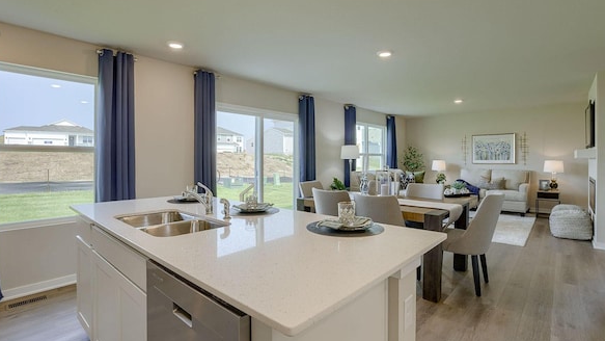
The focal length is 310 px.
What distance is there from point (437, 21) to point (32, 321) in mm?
4084

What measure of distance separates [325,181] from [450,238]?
3298 mm

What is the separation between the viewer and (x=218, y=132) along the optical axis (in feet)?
14.6

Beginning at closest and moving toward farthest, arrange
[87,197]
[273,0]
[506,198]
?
[273,0] < [87,197] < [506,198]

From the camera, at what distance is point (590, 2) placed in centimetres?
228

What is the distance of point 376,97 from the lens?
5848 millimetres

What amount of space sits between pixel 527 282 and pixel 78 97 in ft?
16.4

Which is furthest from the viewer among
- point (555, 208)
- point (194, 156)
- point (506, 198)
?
point (506, 198)

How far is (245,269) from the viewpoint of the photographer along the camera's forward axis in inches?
40.8

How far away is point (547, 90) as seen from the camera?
5.26 m

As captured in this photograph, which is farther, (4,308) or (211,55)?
(211,55)

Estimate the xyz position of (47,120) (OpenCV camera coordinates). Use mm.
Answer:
(-2566, -507, 3147)

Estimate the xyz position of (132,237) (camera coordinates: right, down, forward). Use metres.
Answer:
(-0.79, 0.31, 1.45)

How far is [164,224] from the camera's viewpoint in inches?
83.0

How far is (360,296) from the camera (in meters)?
1.06

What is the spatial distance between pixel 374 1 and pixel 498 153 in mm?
6785

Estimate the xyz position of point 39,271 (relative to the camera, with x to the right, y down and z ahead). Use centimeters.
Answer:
(-252, 97, 302)

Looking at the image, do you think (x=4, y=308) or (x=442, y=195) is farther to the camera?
(x=442, y=195)

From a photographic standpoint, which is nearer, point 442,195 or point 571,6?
point 571,6

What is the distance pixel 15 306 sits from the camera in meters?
2.74

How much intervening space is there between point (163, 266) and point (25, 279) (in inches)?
109

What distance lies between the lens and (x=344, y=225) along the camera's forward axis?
1.54 m

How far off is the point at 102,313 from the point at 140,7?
2176 millimetres
